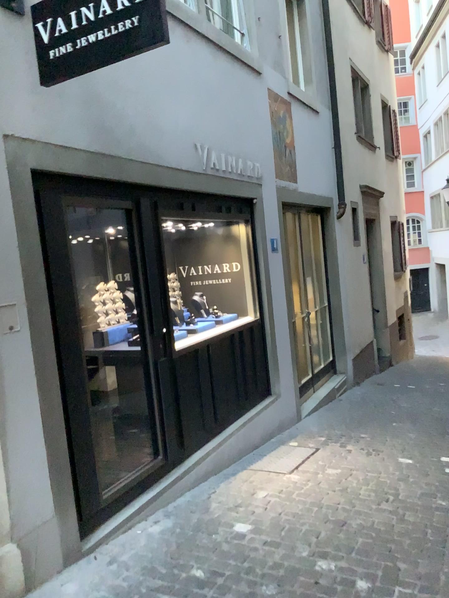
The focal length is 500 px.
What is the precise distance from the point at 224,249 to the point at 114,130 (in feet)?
5.46

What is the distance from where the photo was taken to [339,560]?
264 cm

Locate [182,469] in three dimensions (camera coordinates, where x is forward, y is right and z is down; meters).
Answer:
(3.72, -0.31, 1.32)

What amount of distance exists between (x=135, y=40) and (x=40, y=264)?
121 cm

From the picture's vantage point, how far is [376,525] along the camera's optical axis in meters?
3.04

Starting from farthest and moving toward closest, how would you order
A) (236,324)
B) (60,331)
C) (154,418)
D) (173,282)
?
(236,324) > (173,282) > (154,418) > (60,331)

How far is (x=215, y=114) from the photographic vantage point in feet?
14.6

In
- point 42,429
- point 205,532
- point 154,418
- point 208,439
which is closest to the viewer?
point 42,429

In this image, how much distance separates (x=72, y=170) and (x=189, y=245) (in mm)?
1372

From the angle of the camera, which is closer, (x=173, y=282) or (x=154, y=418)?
(x=154, y=418)

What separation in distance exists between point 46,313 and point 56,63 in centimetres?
126

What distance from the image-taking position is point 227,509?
3.31 m

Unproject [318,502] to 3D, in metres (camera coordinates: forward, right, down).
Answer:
(3.39, 0.64, 1.42)

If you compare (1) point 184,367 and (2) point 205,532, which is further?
(1) point 184,367

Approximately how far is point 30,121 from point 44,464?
1.78 metres

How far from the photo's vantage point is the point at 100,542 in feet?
9.45

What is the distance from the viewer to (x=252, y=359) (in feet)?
16.3

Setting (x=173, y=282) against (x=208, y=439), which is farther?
(x=208, y=439)

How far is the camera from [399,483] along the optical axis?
3.74 metres

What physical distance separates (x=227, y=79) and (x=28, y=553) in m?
4.07

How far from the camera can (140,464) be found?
3.40 metres

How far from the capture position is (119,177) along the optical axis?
3.29 m

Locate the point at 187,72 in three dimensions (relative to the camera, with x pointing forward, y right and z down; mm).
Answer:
(4059, -295, -1787)
